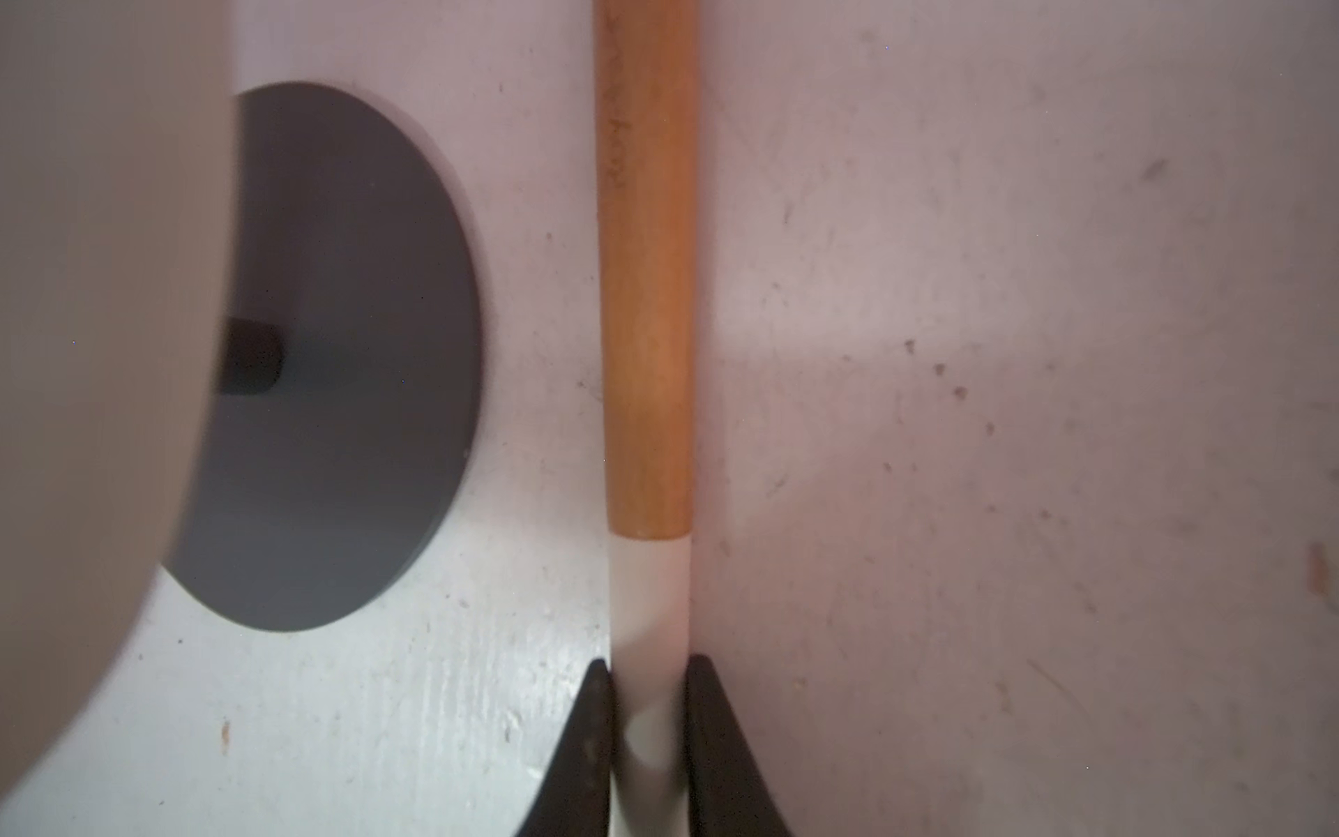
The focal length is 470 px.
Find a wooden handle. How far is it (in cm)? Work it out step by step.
Pixel: (644, 30)
Endpoints: (600, 269), (694, 269)
Span in the image = 694 - 600 = 94 px
True span ~ 1.7 cm
Depth = focal length * true span / span in the image = 470 * 1.7 / 94 = 8.5 cm
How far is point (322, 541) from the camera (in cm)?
12.3
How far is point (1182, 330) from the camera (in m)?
0.076
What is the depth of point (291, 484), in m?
0.127
